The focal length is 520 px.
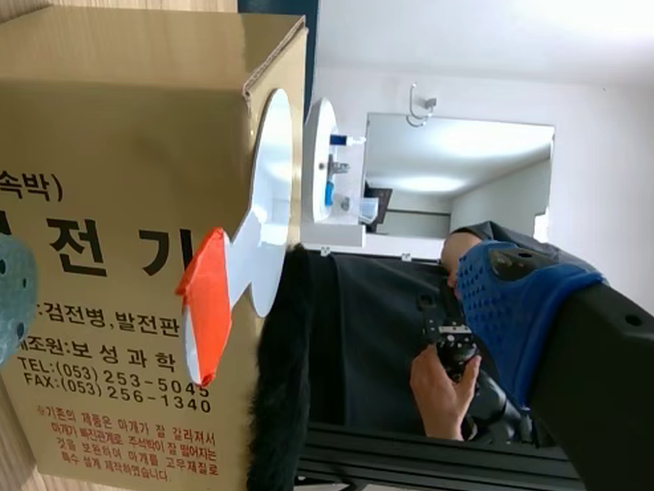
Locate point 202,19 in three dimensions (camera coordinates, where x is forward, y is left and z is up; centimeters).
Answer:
(18.6, 4.5, 8.2)

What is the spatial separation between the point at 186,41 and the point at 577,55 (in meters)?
2.565

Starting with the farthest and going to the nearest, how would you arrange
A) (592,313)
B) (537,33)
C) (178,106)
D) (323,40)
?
(323,40)
(537,33)
(178,106)
(592,313)

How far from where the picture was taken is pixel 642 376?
0.069 meters

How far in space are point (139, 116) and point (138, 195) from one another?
0.069 feet

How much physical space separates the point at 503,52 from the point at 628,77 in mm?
635

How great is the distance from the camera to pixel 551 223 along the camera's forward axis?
8.621 feet

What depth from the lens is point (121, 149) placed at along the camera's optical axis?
4.82 inches

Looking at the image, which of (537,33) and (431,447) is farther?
(537,33)

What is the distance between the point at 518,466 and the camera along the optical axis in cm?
82.3

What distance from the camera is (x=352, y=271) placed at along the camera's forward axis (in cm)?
119.1

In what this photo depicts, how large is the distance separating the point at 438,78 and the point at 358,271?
1.796 metres

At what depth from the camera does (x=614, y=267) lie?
2596 millimetres

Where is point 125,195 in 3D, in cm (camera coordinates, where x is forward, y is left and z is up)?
(12.9, 5.1, 1.3)

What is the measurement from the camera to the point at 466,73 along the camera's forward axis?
264.8 centimetres

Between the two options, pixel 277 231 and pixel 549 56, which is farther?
pixel 549 56

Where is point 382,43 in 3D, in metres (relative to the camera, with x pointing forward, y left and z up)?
(2.391, -0.252, 0.927)

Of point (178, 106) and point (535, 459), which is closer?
point (178, 106)

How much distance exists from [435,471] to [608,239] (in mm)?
2181

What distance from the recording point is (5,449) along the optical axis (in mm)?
196

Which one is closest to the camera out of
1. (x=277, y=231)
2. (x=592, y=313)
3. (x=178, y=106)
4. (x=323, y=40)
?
(x=592, y=313)

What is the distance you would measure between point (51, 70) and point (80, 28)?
5.4cm

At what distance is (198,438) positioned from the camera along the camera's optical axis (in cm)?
17.8
